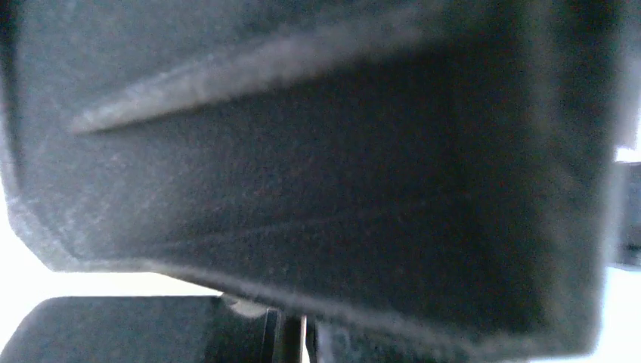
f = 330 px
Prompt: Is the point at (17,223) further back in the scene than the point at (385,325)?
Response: Yep

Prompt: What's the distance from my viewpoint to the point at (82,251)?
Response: 5.3 cm

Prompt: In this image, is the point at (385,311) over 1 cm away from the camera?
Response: Yep

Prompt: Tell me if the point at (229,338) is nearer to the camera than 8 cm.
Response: Yep

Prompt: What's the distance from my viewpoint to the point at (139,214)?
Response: 4.9 cm

